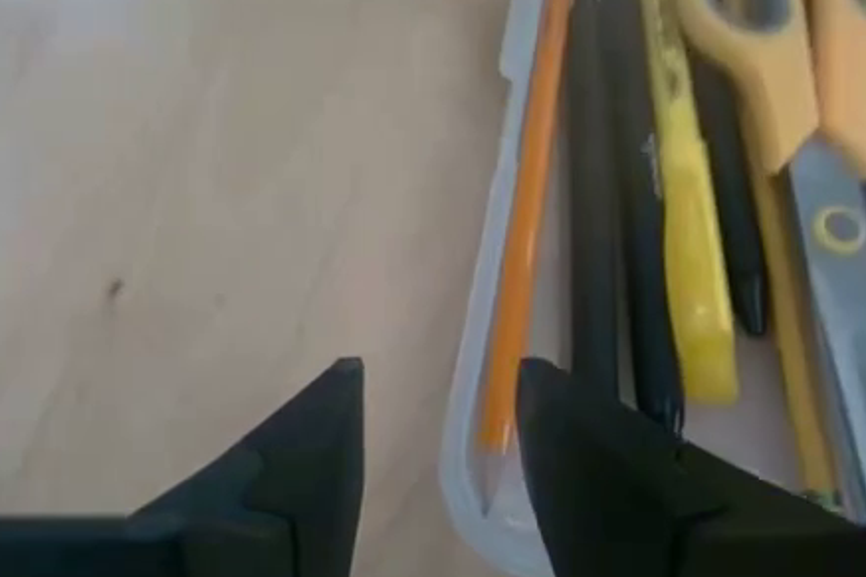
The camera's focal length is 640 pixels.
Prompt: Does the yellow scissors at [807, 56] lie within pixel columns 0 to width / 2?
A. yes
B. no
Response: B

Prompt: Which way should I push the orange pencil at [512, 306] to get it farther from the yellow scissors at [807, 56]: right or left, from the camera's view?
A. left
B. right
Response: A

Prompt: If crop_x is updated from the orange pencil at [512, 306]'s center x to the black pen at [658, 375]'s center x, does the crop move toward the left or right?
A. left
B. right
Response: B

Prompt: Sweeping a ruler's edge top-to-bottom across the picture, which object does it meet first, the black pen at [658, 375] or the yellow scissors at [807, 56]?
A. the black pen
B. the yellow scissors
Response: B

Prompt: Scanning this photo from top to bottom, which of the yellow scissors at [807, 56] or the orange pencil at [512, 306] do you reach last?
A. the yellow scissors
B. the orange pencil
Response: B

